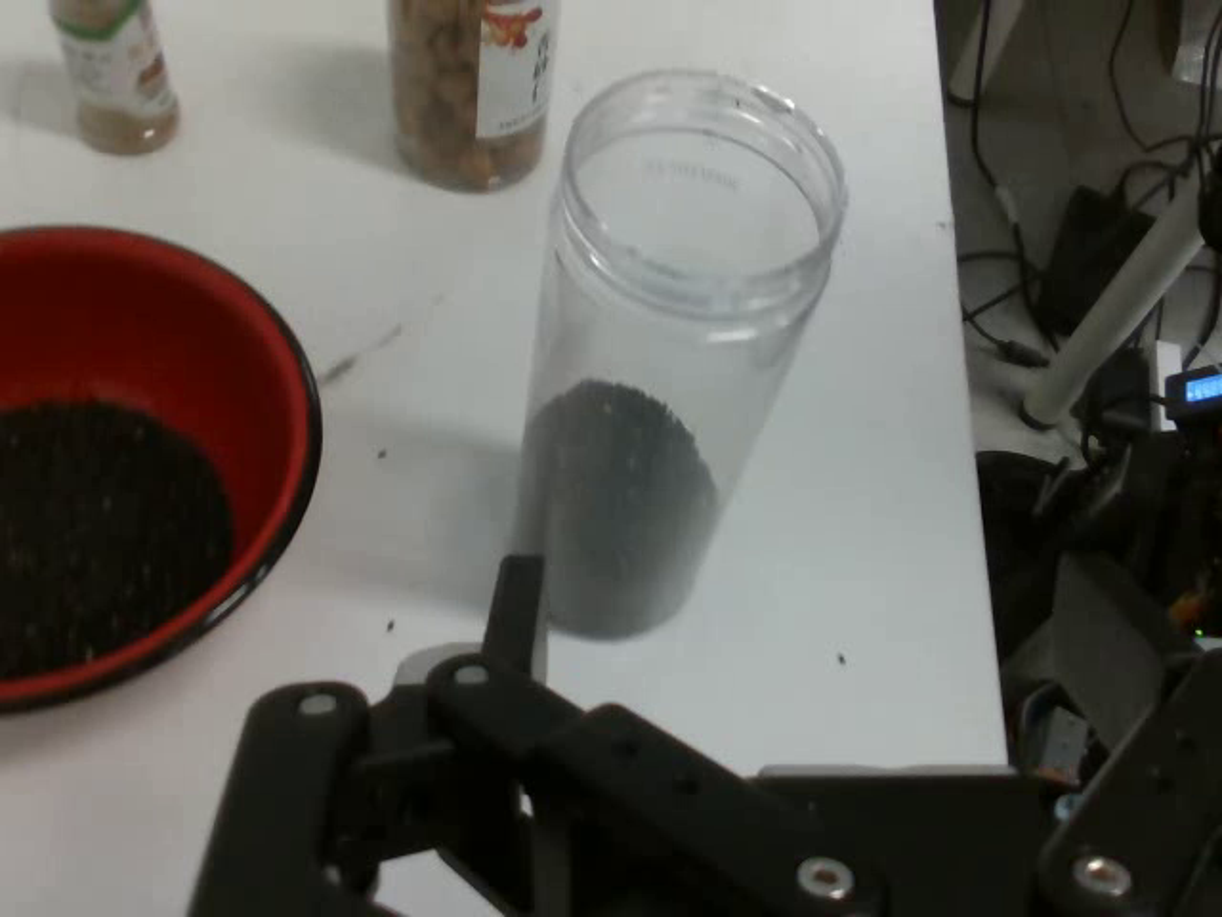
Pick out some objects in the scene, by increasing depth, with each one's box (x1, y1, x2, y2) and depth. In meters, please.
clear plastic jar: [514, 73, 846, 636]; 0.259 m
red bowl: [0, 227, 321, 711]; 0.374 m
small spice bottle: [50, 0, 179, 155]; 0.419 m
jar of nuts: [390, 0, 558, 191]; 0.420 m

